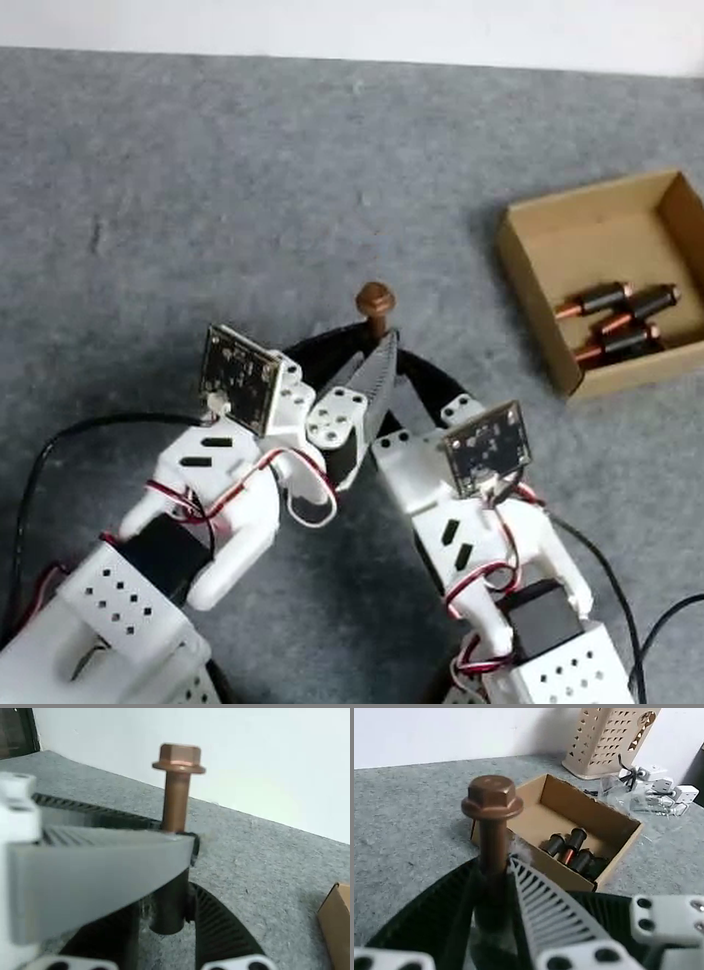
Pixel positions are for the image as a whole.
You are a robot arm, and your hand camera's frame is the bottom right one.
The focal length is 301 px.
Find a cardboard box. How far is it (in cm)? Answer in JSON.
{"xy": [622, 851], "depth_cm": 30.5}
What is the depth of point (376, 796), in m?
0.381
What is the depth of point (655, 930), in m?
0.105
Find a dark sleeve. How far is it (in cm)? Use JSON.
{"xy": [488, 914], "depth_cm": 12.4}
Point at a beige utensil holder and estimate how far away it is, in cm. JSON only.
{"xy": [617, 723], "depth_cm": 50.4}
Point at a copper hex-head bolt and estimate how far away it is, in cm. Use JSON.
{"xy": [492, 800], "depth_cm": 10.3}
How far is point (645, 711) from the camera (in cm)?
51.5
